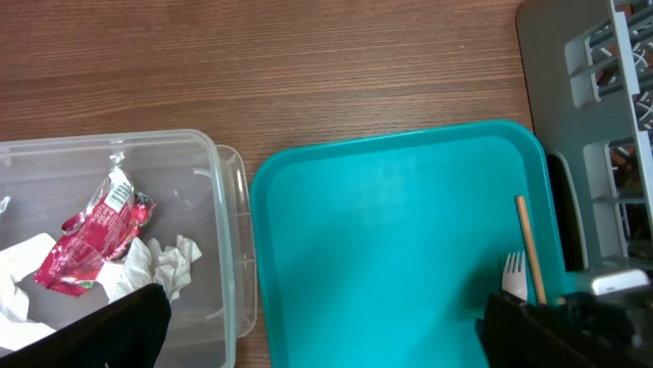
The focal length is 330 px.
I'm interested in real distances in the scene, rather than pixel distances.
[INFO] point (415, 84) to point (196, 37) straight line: 0.24m
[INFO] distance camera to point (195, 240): 0.33m
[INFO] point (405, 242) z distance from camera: 0.34m
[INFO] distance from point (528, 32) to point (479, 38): 0.05m
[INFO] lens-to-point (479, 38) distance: 0.36m
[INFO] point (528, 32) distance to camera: 0.34m
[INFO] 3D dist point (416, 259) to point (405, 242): 0.02m
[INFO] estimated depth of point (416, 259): 0.34m
